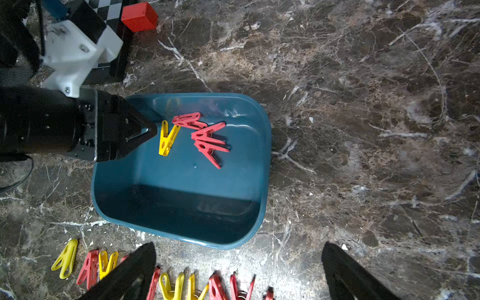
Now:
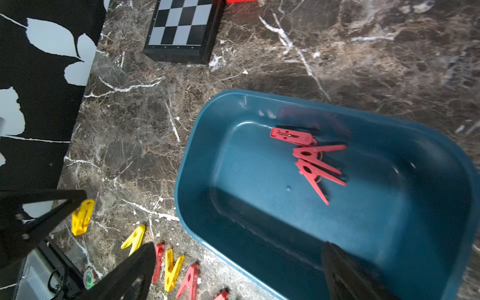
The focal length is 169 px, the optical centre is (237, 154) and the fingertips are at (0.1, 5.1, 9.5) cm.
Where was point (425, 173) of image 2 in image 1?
[264, 129]
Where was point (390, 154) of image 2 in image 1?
[250, 121]
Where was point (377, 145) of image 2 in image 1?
[241, 117]
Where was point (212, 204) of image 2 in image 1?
[136, 197]
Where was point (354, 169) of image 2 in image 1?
[234, 139]
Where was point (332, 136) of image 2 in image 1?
[215, 118]
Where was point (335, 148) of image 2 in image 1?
[219, 127]
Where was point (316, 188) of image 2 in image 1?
[211, 159]
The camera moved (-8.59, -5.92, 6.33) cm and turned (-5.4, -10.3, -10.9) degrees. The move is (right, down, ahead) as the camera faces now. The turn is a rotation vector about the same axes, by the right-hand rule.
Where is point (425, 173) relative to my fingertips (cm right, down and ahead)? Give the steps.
In image 1: (264, 129)
Lens distortion: small
With the camera's turn undone = (264, 129) rotated by (5.4, 10.3, 10.9) degrees = (303, 120)
Shift in x = 303 - 425 = -122 px
Pixels from centre = 303 - 237 = 66 px
Depth = (focal length × move right - pixels from centre × move ahead) / shift = (169 × (-8.59) - 66 × 6.33) / (-122) = (-1451.71 - 417.78) / (-122) = -1869.49 / (-122) = 15.3 cm
Right of the camera ≈ 17.2 cm
Down from the camera ≈ 1.6 cm
Offset = (right, down, depth) - fingertips = (17.2, 1.6, 15.3) - (0.1, 5.1, 9.5) = (17.1, -3.5, 5.8) cm
Would closing now pinch that exact spot? no
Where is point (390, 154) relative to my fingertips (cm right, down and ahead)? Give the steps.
In image 1: (250, 121)
Lens distortion: small
With the camera's turn undone = (250, 121) rotated by (5.4, 10.3, 10.9) degrees = (290, 109)
Shift in x = 290 - 390 = -100 px
Pixels from centre = 290 - 237 = 53 px
Depth = (focal length × move right - pixels from centre × move ahead) / shift = (169 × (-8.59) - 53 × 6.33) / (-100) = (-1451.71 - 335.49) / (-100) = -1787.2 / (-100) = 17.9 cm
Right of the camera = (x - centre x) × depth / focal length = (390 - 237) × 17.9 / 169 = 16.2 cm
Down from the camera = (y - centre y) × depth / focal length = (154 - 154) × 17.9 / 169 = 0.0 cm
Offset = (right, down, depth) - fingertips = (16.2, 0.0, 17.9) - (0.1, 5.1, 9.5) = (16.1, -5.1, 8.4) cm
Would closing now pinch that exact spot? no
